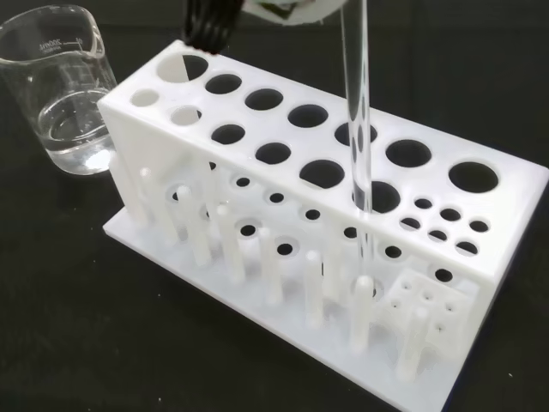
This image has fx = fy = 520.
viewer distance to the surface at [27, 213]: 14.3 in
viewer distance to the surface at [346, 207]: 9.1 in
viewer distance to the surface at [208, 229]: 12.2 in
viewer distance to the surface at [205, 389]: 10.8 in
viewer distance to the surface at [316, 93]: 11.2 in
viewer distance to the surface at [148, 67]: 12.3 in
